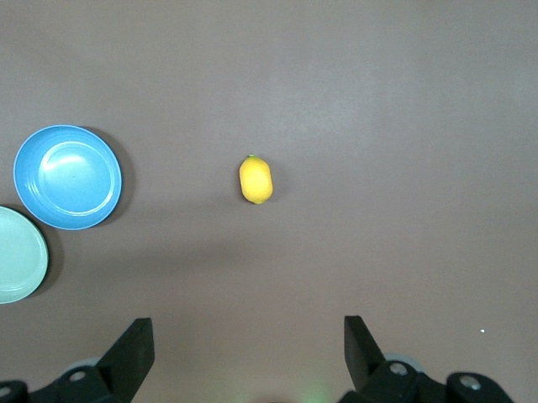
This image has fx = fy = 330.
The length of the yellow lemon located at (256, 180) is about 9.3 cm.
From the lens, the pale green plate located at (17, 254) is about 64.2 cm away.
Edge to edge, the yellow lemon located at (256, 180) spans 5.7 cm.
